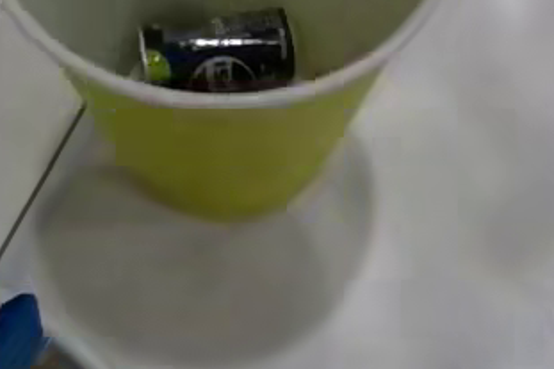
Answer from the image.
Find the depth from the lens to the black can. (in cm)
Depth: 48.2 cm.
